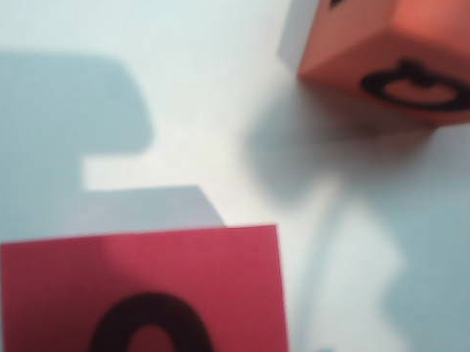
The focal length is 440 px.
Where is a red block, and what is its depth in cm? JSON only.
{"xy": [152, 331], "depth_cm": 7.6}
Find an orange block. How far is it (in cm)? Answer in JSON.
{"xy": [408, 38], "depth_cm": 9.0}
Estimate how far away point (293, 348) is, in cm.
14.2
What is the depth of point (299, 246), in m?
0.140
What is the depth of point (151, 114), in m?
0.130
